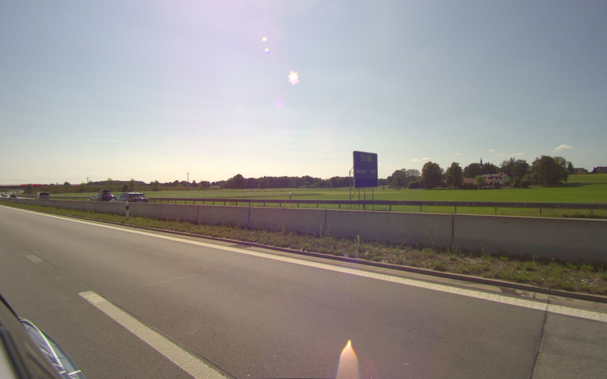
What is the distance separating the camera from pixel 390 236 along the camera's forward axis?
25.6 feet

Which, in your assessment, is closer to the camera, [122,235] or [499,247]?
[499,247]

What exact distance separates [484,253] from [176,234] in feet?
33.3

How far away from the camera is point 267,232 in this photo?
10.5 metres

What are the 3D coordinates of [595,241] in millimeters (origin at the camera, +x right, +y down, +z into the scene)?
(5091, 891, 5408)

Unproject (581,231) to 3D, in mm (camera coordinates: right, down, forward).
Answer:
(4974, 732, 5545)

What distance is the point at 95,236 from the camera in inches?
449

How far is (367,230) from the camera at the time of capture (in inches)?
326

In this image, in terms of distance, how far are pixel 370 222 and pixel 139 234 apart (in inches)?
346

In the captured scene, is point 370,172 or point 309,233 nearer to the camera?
point 309,233

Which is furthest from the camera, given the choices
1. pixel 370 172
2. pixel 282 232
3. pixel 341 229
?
pixel 370 172

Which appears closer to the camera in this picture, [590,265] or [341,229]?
[590,265]

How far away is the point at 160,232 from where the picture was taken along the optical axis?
13.0m

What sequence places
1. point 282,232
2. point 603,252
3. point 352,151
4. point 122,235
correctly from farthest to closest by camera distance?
point 352,151 → point 122,235 → point 282,232 → point 603,252

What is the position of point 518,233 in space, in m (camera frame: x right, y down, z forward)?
(4.28, 0.85, 6.13)

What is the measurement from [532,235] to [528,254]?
0.36 meters

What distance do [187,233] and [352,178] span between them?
45.7ft

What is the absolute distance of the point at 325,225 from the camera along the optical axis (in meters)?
9.23

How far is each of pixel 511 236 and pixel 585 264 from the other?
1164mm

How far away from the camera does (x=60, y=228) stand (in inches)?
575

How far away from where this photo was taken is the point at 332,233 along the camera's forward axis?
8.91 meters

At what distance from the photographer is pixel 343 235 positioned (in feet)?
28.4

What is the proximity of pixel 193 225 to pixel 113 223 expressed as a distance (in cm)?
630
